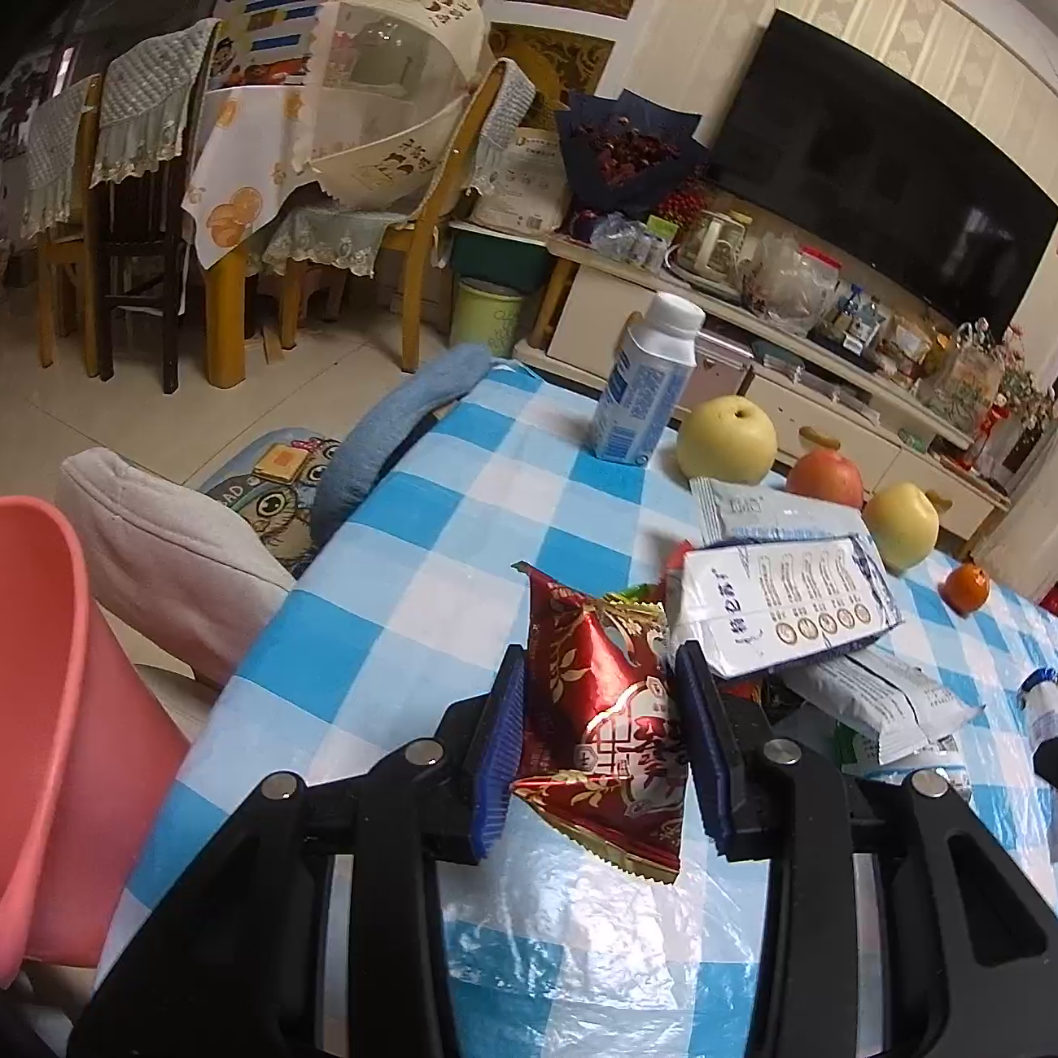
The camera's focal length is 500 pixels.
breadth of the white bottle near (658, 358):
5.4cm
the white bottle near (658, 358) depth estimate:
33.3cm
